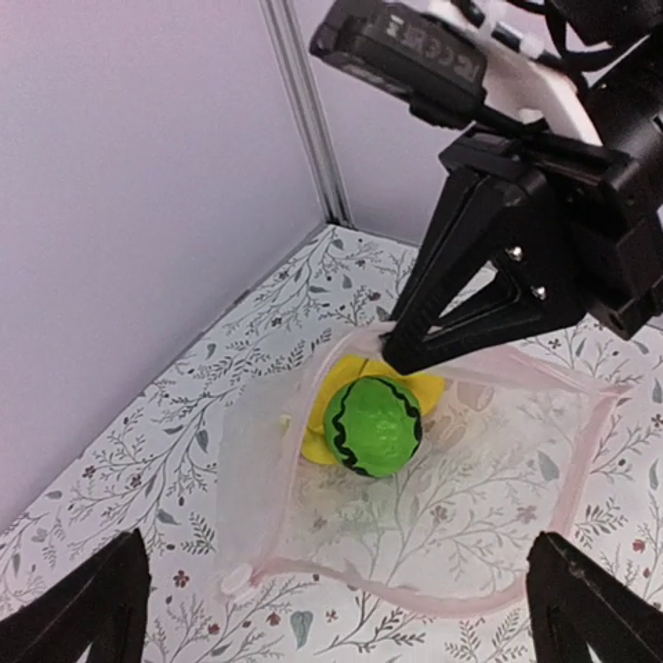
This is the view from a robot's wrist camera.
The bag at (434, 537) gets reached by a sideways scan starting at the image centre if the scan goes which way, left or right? Right.
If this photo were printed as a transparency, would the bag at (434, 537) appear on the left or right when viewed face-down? Left.
